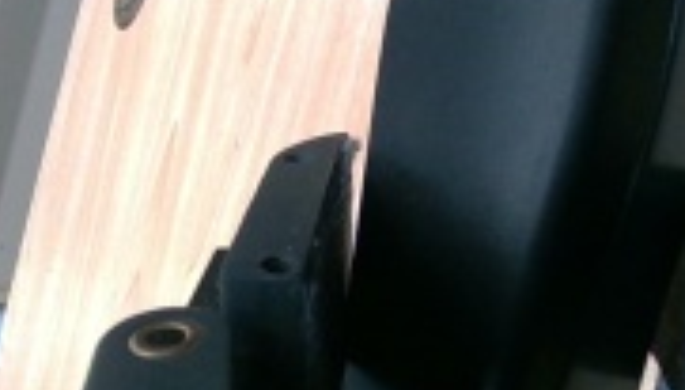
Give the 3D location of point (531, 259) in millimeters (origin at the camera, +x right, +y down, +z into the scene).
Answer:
(15, 5, 64)

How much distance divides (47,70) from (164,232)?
3.976ft

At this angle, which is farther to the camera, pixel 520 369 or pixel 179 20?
pixel 179 20

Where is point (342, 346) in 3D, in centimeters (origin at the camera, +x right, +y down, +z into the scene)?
(0.0, 1.5, 8.3)

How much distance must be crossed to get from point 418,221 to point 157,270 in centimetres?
31.9

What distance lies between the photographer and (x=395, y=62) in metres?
0.078

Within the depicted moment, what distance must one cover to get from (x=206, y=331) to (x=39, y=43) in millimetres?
1513

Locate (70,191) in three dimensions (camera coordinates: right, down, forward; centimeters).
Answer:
(-15.7, -0.3, 49.1)

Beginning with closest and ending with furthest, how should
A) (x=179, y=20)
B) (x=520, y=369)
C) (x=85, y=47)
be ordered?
(x=520, y=369)
(x=179, y=20)
(x=85, y=47)

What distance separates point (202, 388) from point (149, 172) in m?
0.349

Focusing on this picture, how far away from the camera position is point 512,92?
0.066 m

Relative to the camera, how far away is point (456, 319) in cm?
7.0

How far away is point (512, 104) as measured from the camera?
0.066 meters

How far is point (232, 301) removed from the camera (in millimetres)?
73

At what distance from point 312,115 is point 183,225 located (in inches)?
3.92

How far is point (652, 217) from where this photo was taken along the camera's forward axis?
67 mm

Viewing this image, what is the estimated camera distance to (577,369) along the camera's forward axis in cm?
6.8

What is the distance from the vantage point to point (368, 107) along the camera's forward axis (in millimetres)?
270

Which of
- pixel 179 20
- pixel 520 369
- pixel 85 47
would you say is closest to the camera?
pixel 520 369

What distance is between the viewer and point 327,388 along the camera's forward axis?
0.079m

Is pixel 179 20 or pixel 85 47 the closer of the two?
pixel 179 20

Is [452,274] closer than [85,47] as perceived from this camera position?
Yes

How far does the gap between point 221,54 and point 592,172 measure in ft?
1.026
